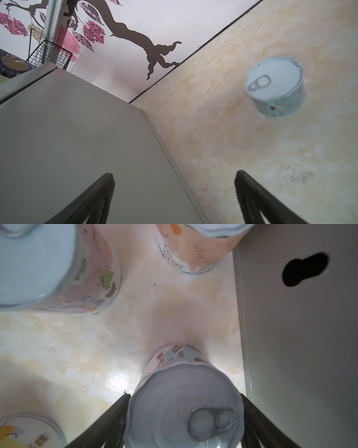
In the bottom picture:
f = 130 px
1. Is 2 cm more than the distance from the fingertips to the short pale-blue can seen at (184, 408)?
no
